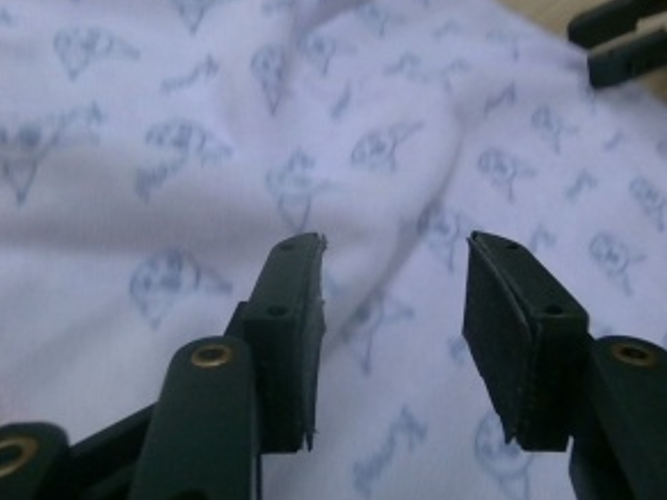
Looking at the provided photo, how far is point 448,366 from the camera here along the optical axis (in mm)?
167

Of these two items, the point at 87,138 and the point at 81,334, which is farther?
the point at 87,138

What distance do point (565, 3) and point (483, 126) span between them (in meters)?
0.200

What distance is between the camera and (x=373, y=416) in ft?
0.495

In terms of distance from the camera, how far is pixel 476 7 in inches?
12.67

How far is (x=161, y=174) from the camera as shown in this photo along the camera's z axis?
174 millimetres

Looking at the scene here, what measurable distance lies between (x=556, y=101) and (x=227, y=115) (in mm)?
191

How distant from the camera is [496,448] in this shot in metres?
0.156

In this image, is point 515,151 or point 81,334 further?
point 515,151

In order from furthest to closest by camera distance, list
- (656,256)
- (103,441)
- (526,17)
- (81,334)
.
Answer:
(526,17), (656,256), (81,334), (103,441)

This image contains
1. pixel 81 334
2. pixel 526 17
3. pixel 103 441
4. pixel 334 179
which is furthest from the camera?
pixel 526 17

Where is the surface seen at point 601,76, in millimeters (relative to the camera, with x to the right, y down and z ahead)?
(156, -101, 280)

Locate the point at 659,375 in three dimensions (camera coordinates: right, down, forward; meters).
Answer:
(0.042, 0.016, 0.062)

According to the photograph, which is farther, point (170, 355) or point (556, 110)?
point (556, 110)

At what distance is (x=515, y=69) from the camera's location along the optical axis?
0.934 feet

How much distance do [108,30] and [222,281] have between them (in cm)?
12.7

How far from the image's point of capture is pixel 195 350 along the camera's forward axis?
0.233 ft

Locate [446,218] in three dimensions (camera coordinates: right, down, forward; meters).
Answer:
(0.048, -0.013, 0.206)

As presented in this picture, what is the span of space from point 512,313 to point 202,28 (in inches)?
7.99

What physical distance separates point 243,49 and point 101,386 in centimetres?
15.5

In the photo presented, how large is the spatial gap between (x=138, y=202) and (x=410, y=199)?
0.103m

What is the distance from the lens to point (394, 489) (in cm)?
14.1

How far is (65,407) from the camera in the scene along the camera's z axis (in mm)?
130
